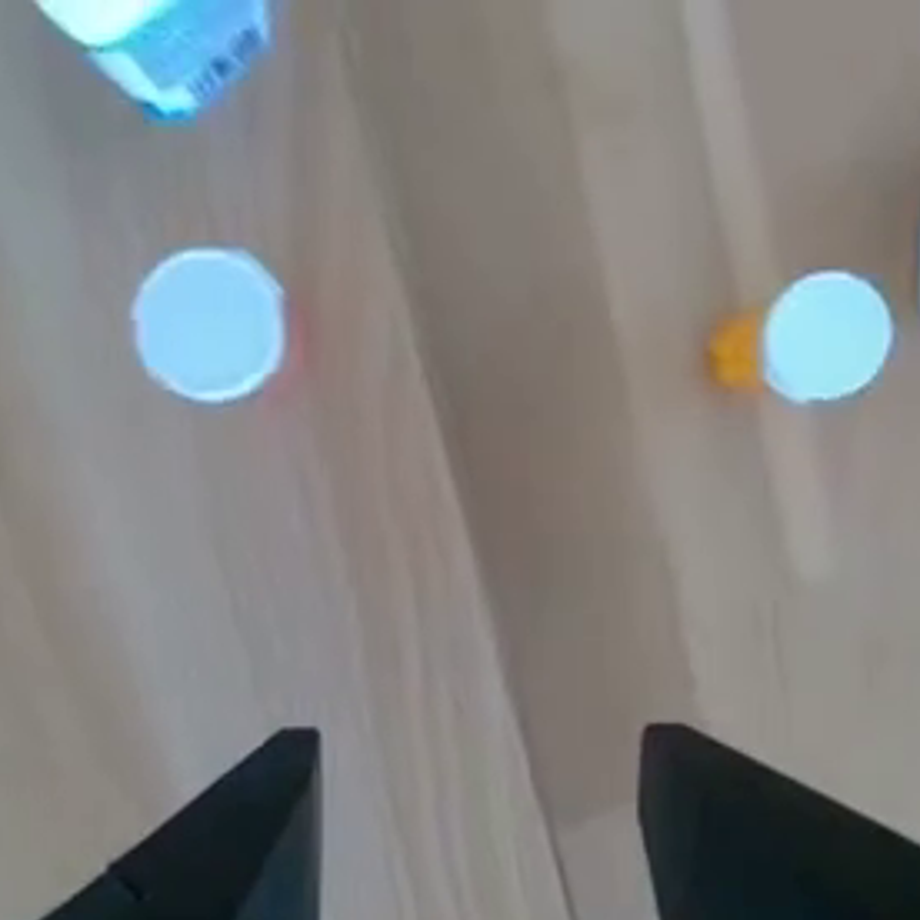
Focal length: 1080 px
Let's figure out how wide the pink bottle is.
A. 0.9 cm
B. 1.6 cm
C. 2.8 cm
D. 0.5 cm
C. 2.8 cm
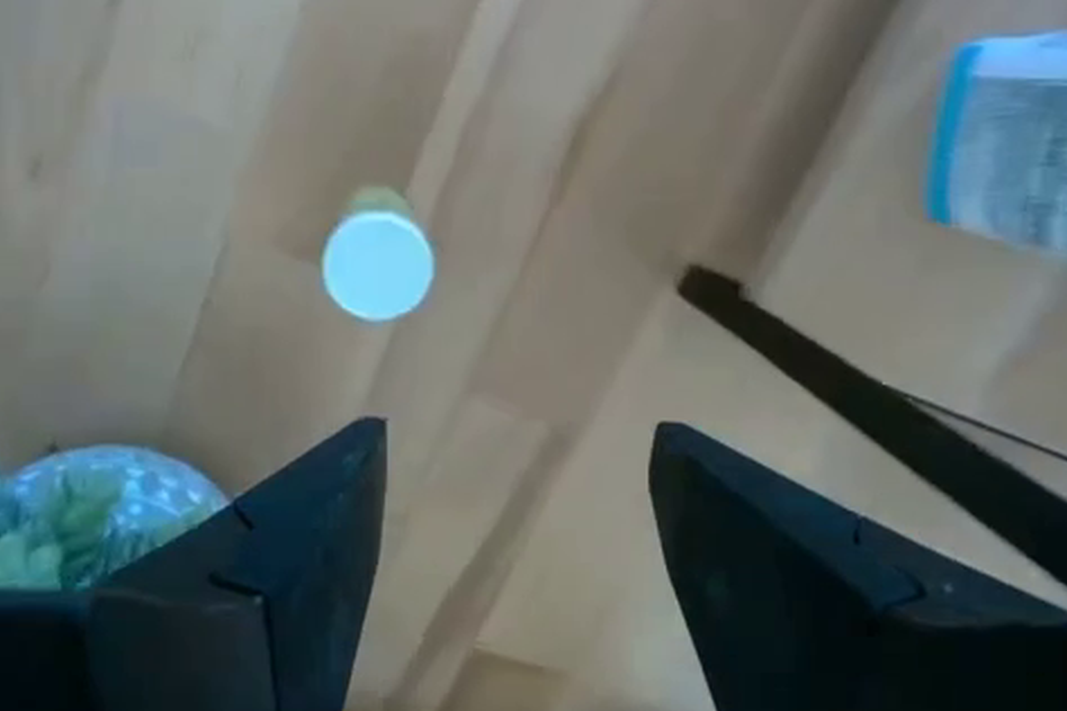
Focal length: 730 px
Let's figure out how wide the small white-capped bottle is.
2.7 cm
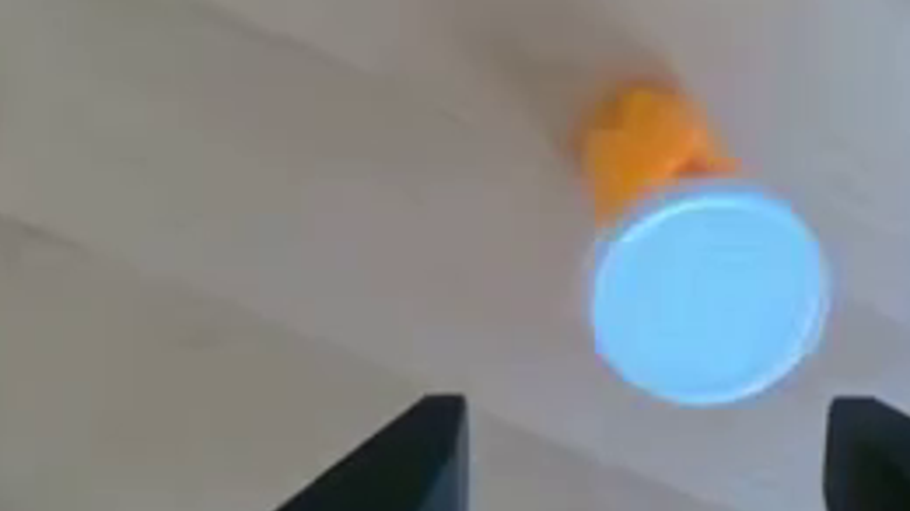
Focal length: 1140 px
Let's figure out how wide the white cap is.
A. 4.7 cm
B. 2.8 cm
B. 2.8 cm
